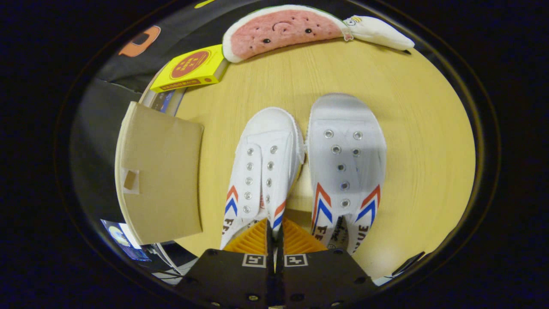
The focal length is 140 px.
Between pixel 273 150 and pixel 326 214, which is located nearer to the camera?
pixel 326 214

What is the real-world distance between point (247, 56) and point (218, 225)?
400 mm

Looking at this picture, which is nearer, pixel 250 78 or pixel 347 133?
pixel 347 133

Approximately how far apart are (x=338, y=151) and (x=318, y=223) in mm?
78

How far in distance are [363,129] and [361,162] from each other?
35 mm

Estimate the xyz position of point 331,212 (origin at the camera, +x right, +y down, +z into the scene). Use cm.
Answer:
(4.7, 5.6, 10.8)

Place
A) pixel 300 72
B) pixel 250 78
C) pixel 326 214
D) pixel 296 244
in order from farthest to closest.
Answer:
pixel 250 78 → pixel 300 72 → pixel 326 214 → pixel 296 244

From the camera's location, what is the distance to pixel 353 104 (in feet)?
0.37

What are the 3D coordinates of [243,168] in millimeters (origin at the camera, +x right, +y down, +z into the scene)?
(-39, 13, 151)

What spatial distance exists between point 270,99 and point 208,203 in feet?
0.76

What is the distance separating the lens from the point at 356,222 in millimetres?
98

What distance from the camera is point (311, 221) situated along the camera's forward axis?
156mm

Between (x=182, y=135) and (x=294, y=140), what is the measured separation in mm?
196

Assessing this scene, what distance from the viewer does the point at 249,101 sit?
0.700ft

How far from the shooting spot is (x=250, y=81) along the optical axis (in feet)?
0.73

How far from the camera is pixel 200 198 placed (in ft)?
0.74

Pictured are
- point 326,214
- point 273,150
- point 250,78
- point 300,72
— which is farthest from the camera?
point 250,78

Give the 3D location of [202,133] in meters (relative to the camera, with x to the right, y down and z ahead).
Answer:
(-0.153, -0.057, 0.245)

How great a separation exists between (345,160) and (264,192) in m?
0.09

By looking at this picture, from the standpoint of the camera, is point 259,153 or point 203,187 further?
point 203,187

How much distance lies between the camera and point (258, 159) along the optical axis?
14.8 centimetres

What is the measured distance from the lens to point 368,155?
10.4 cm

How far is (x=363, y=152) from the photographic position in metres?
0.11
